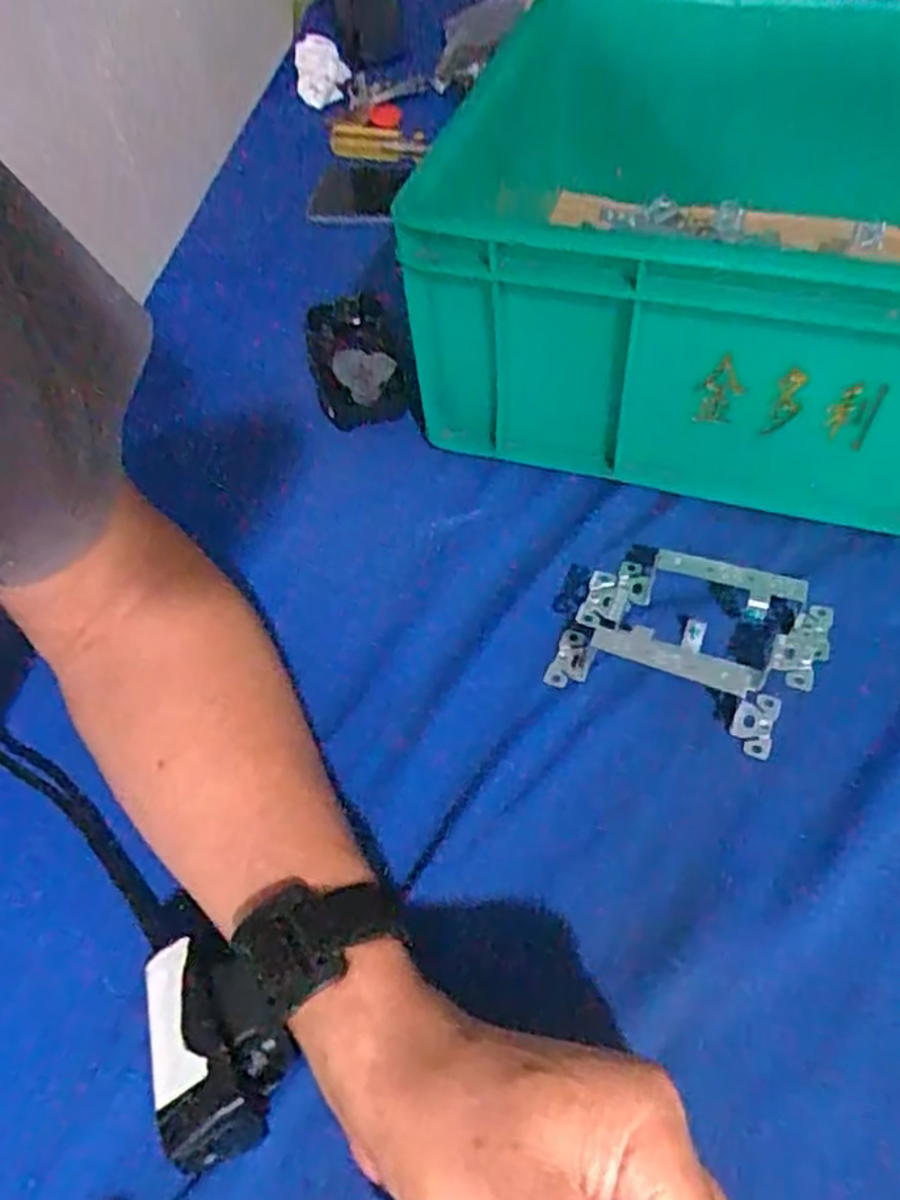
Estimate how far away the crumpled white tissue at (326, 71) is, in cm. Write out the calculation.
Endpoints: (321, 34), (321, 111)
Actual size ≈ 7.0 cm
Size in pixels = 111 − 34 = 77 px
Focal length ≈ 830 px
Depth = focal length × actual size ÷ size in pixels = 830 × 7.0 ÷ 77 = 75.5 cm
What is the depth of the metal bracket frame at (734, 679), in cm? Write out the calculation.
Endpoints: (559, 592), (814, 683)
Actual size ≈ 12.9 cm
Size in pixels = √((814 − 559)² + (683 − 592)²) = 271 px
Depth = focal length × actual size ÷ size in pixels = 830 × 12.9 ÷ 271 = 39.5 cm
